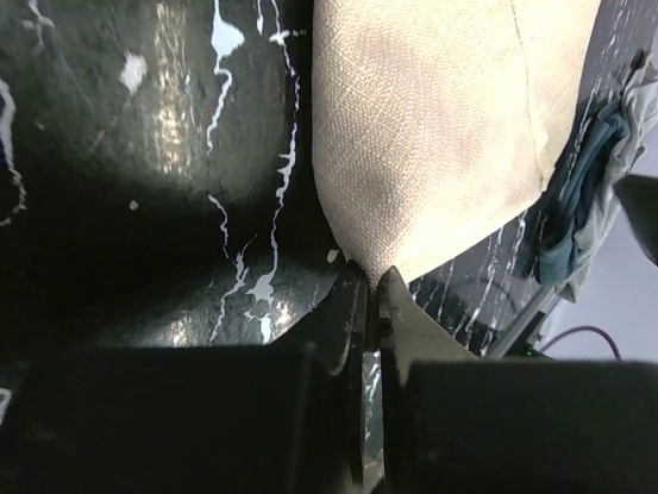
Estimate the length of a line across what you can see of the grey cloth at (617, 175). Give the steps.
Physical size ≈ 31.8 cm
Edge pixels: (574, 302), (654, 66)
Size in the image = √((654 - 574)² + (302 - 66)²) = 249 px
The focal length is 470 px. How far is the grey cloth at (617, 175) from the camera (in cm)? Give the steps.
Distance from the camera = focal length × physical size / size in the image = 470 × 31.8 / 249 = 60.0 cm
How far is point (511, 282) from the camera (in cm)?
41.8
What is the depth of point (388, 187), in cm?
13.5
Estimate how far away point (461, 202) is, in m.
0.19
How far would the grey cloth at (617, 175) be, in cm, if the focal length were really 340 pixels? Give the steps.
Distance from the camera = focal length × physical size / size in the image = 340 × 31.8 / 249 = 43.4 cm
